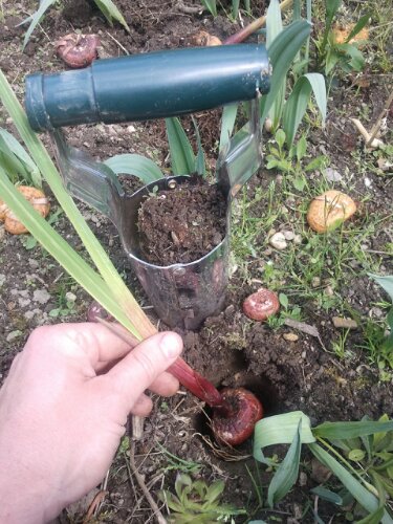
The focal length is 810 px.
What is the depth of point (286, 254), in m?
0.671
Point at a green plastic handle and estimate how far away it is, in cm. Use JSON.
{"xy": [147, 86], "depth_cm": 46.2}
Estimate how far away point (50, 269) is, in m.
0.675
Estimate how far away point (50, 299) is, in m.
0.662
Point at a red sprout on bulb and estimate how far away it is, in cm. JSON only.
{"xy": [222, 404], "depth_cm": 59.2}
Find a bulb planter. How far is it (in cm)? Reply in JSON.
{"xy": [147, 103], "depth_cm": 46.7}
